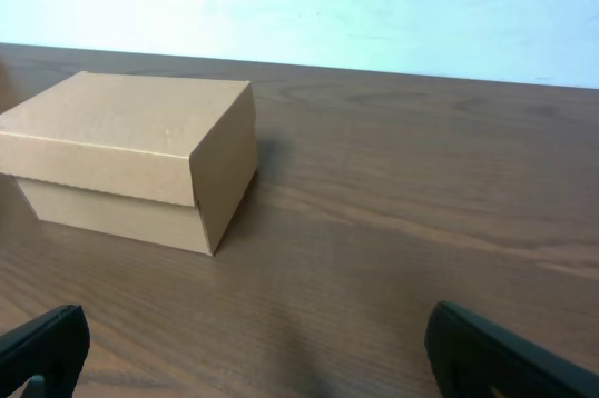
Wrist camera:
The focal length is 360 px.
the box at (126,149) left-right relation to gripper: left
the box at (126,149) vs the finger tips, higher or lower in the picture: higher
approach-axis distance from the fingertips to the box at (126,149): 6.6 in
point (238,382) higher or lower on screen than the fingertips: lower
